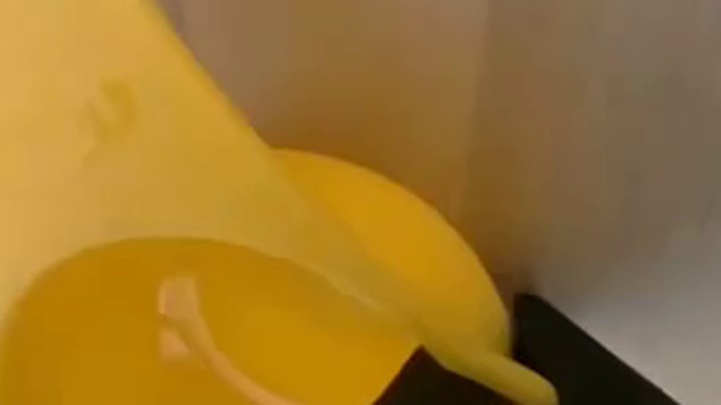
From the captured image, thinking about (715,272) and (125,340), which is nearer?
(715,272)

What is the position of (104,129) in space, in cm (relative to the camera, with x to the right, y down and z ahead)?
(-2.8, -0.8, 8.6)

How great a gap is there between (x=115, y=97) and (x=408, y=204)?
37 mm

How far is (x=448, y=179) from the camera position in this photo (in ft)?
0.308

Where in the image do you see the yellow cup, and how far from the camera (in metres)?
(195, 333), 0.108 metres

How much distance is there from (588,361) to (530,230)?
2.0 cm

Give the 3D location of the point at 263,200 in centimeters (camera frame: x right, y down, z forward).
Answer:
(-1.0, 0.0, 8.5)

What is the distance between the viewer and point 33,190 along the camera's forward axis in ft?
0.299

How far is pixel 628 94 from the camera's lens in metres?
0.077

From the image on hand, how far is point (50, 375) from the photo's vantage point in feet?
0.336

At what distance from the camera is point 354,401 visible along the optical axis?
104 millimetres

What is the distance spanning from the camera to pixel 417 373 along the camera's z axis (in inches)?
3.07

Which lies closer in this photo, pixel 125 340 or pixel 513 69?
pixel 513 69

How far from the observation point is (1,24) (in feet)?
0.280

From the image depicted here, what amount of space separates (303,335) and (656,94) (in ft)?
0.182

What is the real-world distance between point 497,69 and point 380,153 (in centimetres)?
2.1

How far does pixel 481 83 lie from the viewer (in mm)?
84
